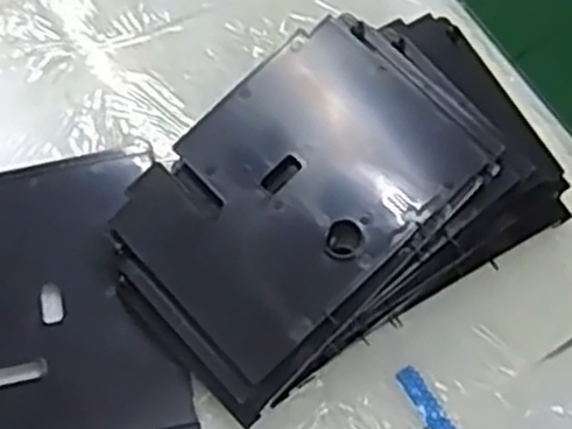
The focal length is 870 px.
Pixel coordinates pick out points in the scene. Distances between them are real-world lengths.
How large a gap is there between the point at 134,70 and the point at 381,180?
205mm

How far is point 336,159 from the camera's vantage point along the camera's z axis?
446mm

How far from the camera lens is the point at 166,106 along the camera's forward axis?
0.551 meters

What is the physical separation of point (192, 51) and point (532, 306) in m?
0.266

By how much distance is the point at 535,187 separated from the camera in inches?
18.22

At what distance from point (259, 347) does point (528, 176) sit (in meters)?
0.167

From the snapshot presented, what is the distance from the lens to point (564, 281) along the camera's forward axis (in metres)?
0.501

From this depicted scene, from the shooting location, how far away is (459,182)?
1.434 ft

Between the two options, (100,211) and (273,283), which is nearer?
(273,283)

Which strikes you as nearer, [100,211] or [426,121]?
[426,121]

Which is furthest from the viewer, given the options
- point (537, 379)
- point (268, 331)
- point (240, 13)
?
point (240, 13)

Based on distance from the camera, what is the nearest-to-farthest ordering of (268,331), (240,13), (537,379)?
(268,331) < (537,379) < (240,13)

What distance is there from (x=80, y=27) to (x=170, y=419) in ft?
0.871

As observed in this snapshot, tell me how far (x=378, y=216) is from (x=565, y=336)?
0.144 metres

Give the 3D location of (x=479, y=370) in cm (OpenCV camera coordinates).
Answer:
(10.8, 8.7, 48.4)

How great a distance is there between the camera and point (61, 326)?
0.491m

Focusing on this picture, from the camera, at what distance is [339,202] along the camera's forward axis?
17.32 inches

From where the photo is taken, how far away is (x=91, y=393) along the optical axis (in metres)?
0.481

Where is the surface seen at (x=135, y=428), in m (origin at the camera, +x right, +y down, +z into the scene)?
(-0.083, 0.118, 0.476)

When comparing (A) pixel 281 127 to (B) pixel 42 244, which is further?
(B) pixel 42 244

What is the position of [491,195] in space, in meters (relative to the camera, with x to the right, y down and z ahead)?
(0.106, -0.010, 0.448)

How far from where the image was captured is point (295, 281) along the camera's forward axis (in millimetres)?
435

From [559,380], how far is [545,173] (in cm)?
11.7
